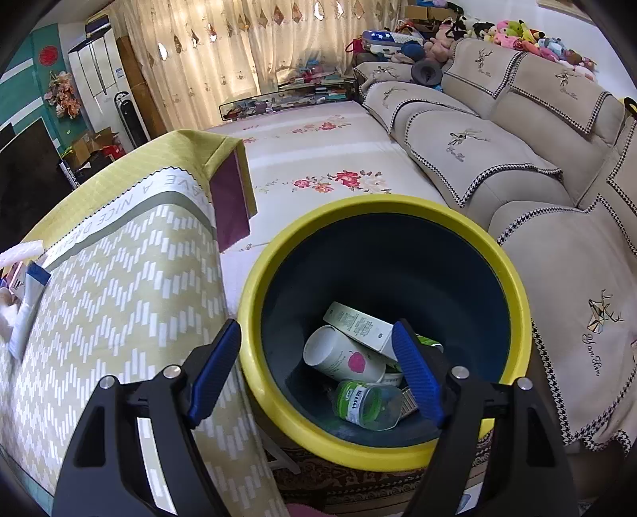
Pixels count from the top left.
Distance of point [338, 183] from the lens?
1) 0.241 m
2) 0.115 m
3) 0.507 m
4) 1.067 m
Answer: 4
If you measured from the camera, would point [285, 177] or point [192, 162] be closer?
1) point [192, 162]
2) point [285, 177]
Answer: 1
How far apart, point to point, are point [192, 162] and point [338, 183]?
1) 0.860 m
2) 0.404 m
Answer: 1
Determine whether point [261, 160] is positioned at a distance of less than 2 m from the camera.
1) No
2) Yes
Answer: 2
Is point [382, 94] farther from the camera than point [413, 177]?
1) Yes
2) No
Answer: 1
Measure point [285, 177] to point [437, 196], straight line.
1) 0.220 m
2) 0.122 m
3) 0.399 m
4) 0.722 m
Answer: 4
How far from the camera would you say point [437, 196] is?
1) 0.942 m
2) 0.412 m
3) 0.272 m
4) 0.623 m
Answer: 1
